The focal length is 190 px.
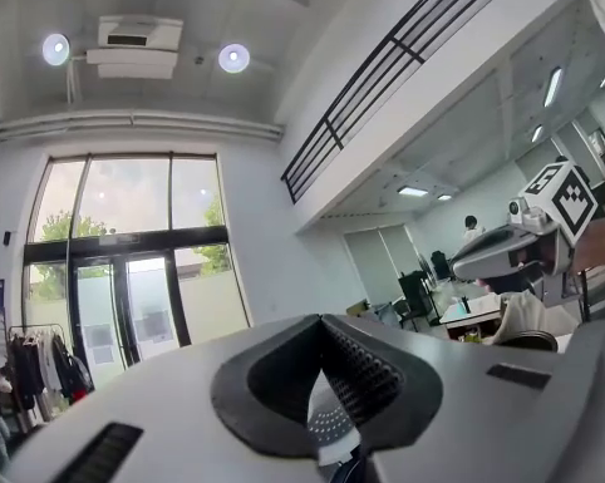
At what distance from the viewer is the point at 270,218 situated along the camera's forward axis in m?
3.438

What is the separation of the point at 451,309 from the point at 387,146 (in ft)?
6.210

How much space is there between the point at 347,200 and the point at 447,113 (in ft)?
7.185

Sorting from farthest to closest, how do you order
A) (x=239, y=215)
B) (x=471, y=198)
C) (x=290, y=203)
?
1. (x=471, y=198)
2. (x=290, y=203)
3. (x=239, y=215)

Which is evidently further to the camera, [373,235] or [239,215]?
[373,235]

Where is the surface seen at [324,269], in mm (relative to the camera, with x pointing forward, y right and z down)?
(3574, 412, 531)

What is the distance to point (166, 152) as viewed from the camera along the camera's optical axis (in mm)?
3122

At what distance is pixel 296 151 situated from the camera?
3579 millimetres

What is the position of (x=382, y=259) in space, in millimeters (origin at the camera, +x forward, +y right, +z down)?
(4613, 2037, 480)

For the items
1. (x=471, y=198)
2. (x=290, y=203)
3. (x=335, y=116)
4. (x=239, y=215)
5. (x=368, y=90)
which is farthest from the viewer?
(x=471, y=198)

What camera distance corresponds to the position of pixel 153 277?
2.411 meters

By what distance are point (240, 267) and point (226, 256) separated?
434 millimetres

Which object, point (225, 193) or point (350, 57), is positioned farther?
point (225, 193)

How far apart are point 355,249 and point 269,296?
2.335 m

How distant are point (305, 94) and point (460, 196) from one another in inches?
216.37

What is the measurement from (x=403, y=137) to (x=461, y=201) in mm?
5048

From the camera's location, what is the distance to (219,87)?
325.4 cm

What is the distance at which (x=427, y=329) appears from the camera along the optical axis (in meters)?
3.097

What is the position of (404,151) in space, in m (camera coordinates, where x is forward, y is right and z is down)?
(2.342, 1.494, -1.313)

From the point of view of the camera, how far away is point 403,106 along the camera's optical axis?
1510 millimetres

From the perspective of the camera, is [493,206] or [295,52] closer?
[295,52]

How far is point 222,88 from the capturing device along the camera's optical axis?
331.3 centimetres

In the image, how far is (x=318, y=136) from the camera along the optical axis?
2.963m
